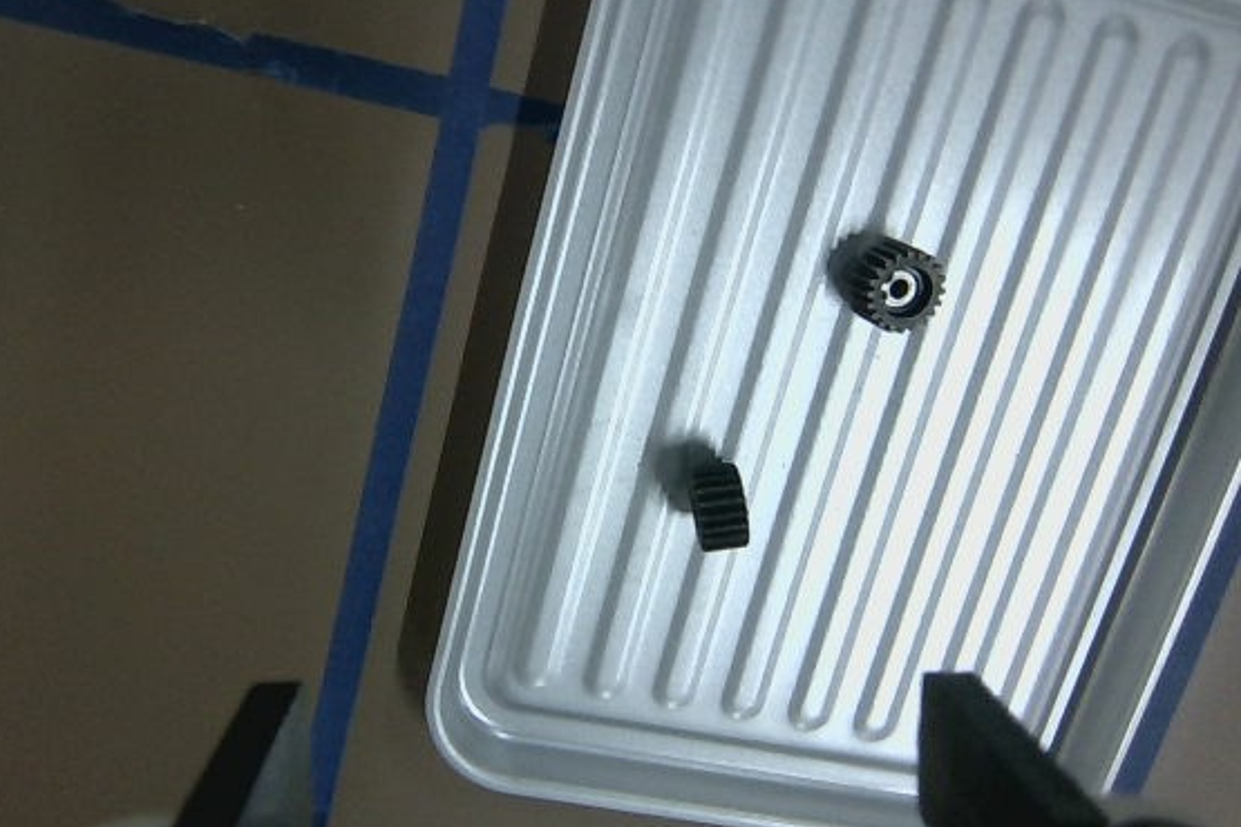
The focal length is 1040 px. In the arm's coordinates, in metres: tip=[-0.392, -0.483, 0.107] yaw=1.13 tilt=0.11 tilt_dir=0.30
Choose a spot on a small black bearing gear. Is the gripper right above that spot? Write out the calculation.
Small black bearing gear: at (891, 282)
Where the gripper would land: (544, 468)
Error right in the image ≈ 0.085 m
Error up in the image ≈ 0.048 m
Image right, in the arm's axes = (cos(yaw), sin(yaw)) = (cos(1.13), sin(1.13)) = (0.427, 0.904)
Image up, in the arm's axes = (-sin(yaw), cos(yaw)) = (-0.904, 0.427)
Move = error right × image right + error up × image up = 0.085 × (0.427, 0.904) + 0.048 × (-0.904, 0.427) = (-0.007, 0.097) m
New position = tip + move = (-0.392, -0.483) + (-0.007, 0.097) = (-0.399, -0.386) m
Distance to move = √((-0.007)² + 0.097²) = 0.097 m
Lined up (within 0.02 m)? 0.097 ≥ 0.02, so no
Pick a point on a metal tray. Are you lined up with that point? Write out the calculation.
Metal tray: at (960, 48)
Where the gripper would land: (544, 468)
Error right in the image ≈ 0.103 m
Error up in the image ≈ 0.104 m
Image right, in the arm's axes = (cos(yaw), sin(yaw)) = (cos(1.13), sin(1.13)) = (0.427, 0.904)
Image up, in the arm's axes = (-sin(yaw), cos(yaw)) = (-0.904, 0.427)
Move = error right × image right + error up × image up = 0.103 × (0.427, 0.904) + 0.104 × (-0.904, 0.427) = (-0.050, 0.138) m
New position = tip + move = (-0.392, -0.483) + (-0.050, 0.138) = (-0.442, -0.345) m
Distance to move = √((-0.050)² + 0.138²) = 0.147 m
Lined up (within 0.02 m)? 0.147 ≥ 0.02, so no
